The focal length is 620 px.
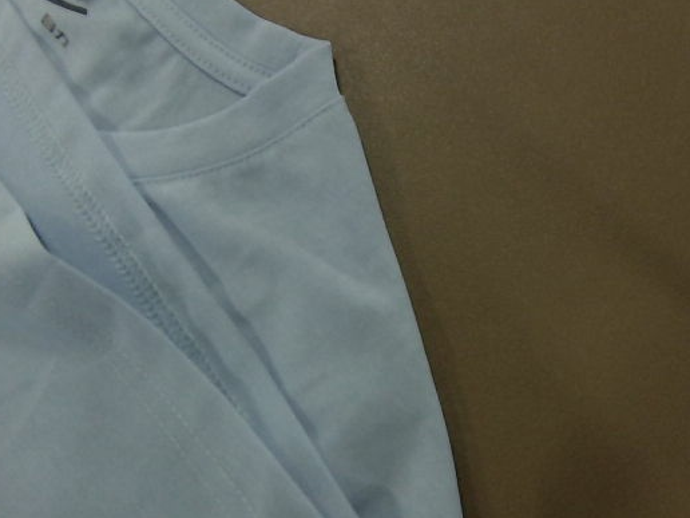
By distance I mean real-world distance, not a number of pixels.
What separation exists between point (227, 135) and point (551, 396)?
11.9 centimetres

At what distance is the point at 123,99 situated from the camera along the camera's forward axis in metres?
0.197

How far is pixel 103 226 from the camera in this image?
18.9cm

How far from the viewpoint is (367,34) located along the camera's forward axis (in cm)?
18.8

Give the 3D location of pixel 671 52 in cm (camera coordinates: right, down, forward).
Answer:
(9.0, -5.7, 17.1)

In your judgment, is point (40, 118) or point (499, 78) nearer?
point (499, 78)

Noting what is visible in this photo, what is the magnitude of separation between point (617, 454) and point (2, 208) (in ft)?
0.634

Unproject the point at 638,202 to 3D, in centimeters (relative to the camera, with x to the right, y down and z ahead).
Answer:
(7.8, -1.5, 16.6)

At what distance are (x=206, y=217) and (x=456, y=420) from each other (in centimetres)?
9.2

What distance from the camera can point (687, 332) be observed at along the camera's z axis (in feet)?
0.519

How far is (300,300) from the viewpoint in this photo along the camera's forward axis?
0.175 metres

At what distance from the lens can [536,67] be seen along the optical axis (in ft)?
0.581

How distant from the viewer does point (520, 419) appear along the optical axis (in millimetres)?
161

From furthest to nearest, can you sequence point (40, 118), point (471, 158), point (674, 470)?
point (40, 118), point (471, 158), point (674, 470)

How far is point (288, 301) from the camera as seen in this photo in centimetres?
17.6

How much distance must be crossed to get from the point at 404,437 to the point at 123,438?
8.0 centimetres

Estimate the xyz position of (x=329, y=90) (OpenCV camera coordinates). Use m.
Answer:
(-0.005, -0.051, 0.186)

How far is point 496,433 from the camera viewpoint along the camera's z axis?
0.531 feet

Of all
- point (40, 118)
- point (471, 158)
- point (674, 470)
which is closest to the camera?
point (674, 470)

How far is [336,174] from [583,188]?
0.069 meters

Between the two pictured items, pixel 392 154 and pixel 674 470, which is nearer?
pixel 674 470

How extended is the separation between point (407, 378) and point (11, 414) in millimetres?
118
